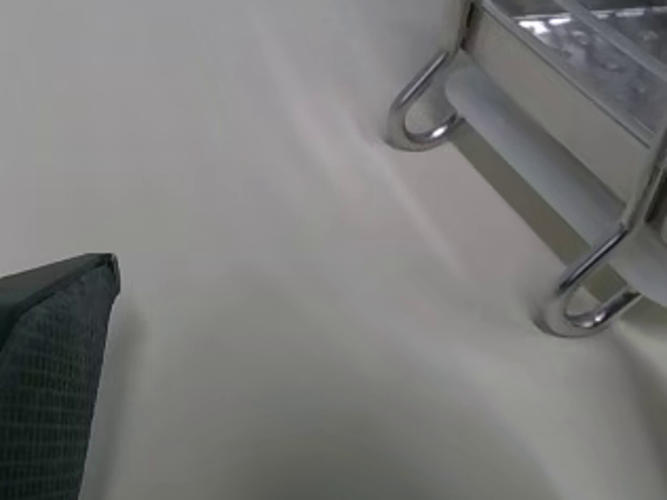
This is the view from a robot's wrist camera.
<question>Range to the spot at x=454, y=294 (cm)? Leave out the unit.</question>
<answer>13.7</answer>
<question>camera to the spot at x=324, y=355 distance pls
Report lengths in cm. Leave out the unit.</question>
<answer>12.2</answer>
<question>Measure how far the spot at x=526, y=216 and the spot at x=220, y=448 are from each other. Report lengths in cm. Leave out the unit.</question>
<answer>7.9</answer>
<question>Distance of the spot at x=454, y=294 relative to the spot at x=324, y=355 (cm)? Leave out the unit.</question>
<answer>2.7</answer>
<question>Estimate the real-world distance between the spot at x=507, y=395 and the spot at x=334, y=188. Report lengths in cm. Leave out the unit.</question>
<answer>5.5</answer>
